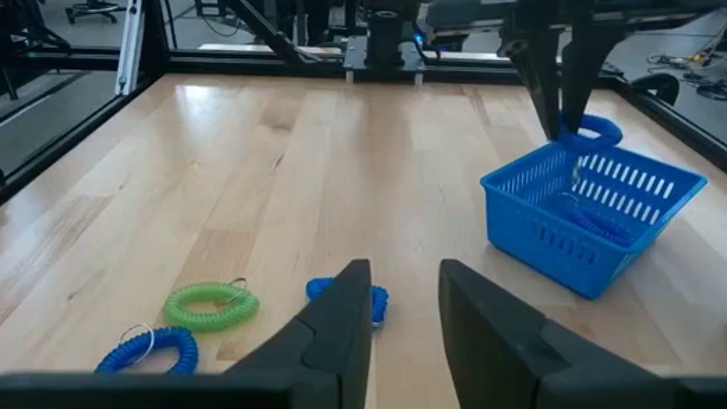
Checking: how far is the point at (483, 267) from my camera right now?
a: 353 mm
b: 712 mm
a
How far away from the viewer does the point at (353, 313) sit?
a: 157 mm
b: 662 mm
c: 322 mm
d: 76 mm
d
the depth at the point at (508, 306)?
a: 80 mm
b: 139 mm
a
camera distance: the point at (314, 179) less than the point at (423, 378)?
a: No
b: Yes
a
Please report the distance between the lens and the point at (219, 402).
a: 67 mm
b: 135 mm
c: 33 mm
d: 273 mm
c
